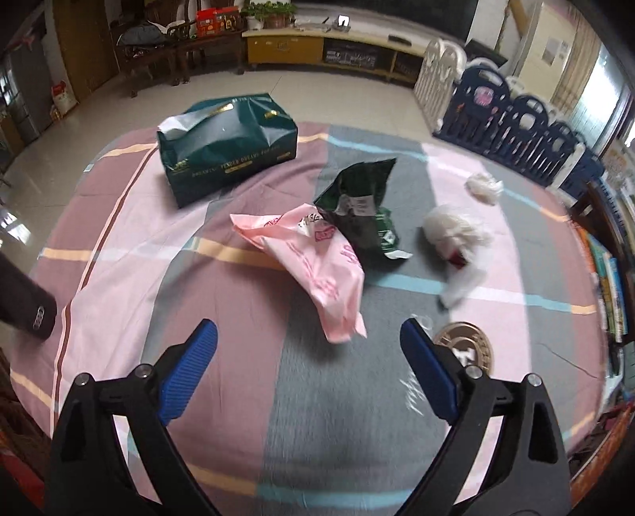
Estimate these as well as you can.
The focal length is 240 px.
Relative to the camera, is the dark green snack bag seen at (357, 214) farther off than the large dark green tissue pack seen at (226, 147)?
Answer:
no
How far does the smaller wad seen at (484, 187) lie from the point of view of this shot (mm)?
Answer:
It's about 271 mm away.
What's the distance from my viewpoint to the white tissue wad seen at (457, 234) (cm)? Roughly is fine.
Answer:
The depth is 19 cm.
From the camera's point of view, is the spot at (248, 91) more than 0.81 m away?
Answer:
yes
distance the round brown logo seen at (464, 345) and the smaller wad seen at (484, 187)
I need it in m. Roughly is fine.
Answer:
Estimated: 0.23 m.
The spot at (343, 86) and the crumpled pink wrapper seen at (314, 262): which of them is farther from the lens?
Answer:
The spot at (343, 86).
